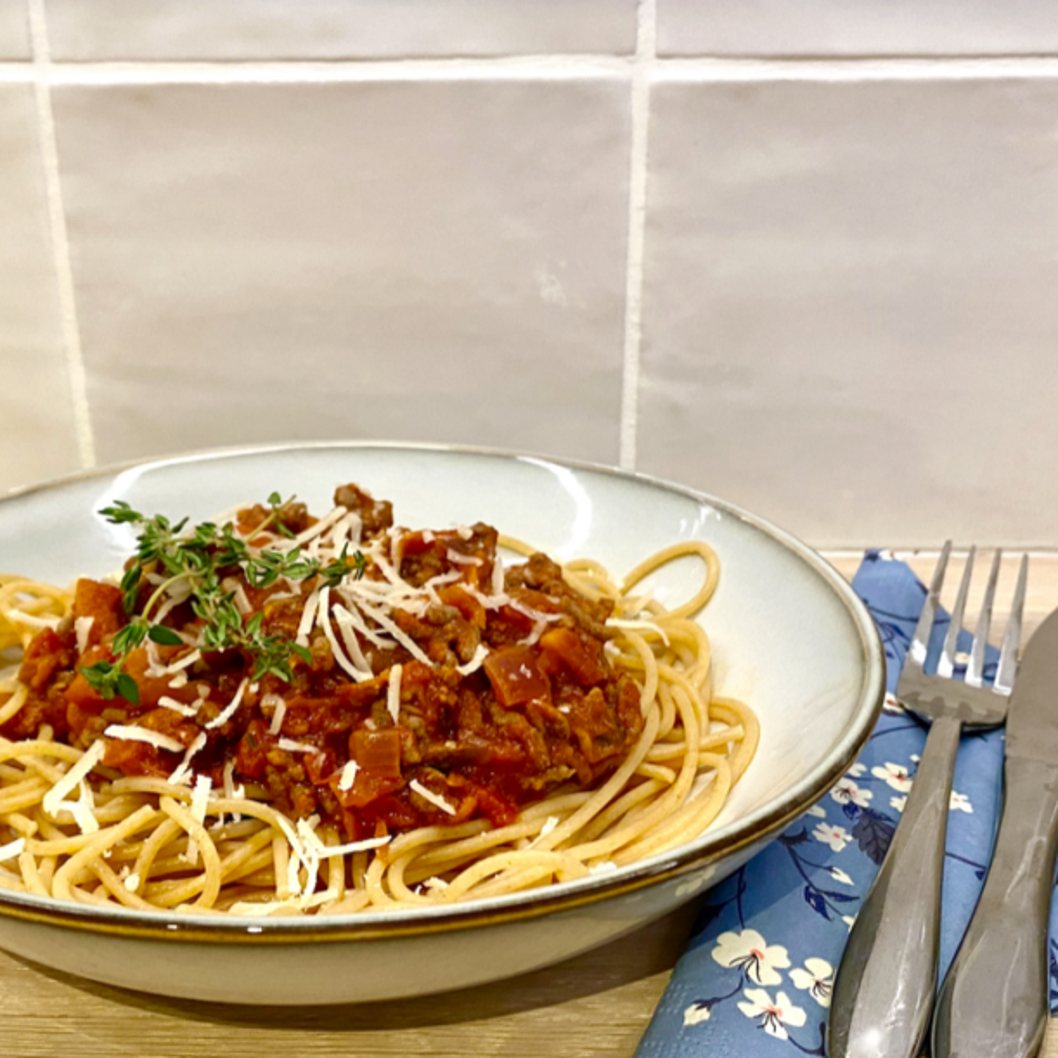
Looking at the white bowl rim and the spaghetti, the camera sits closer to the white bowl rim.
A grasp on the fresh thyme sprig requires a jaw opening of about 0.04 meters.
From where the picture was taken, the fresh thyme sprig is about 0.39 meters away.
